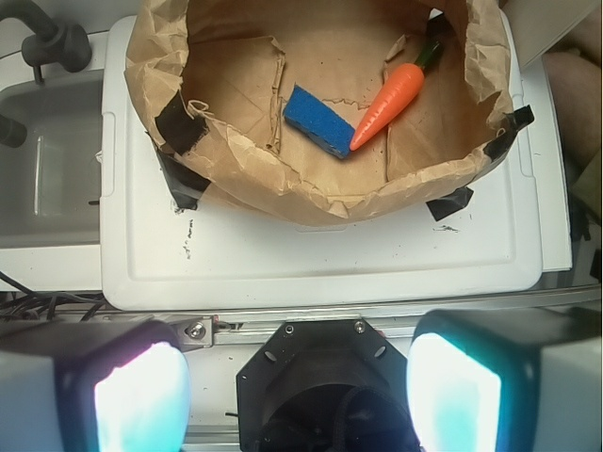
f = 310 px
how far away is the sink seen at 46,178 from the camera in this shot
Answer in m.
Around 0.334 m.
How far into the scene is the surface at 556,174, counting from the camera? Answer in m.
Around 0.283 m.
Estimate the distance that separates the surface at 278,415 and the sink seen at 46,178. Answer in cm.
Around 34.9 cm.
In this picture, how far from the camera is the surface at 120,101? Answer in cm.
Around 29.9 cm.
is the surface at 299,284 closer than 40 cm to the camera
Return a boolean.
True
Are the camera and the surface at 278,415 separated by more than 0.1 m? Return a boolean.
True
